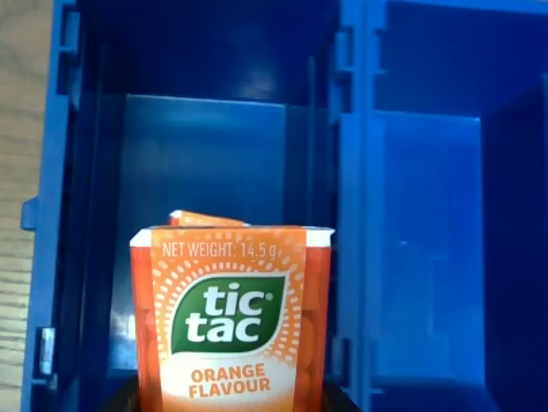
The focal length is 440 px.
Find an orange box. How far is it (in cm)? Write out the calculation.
Pixel: (229, 282)
Edges: (138, 357), (324, 357)
Apparent size = 324 − 138 = 186 px
Actual size ≈ 3.5 cm
Depth = focal length × actual size / apparent size = 440 × 3.5 / 186 = 8.3 cm
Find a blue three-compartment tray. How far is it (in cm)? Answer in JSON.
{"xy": [435, 126], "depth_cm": 22.4}
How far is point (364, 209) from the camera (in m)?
0.13
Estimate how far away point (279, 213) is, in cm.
21.3
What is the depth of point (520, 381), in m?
0.19
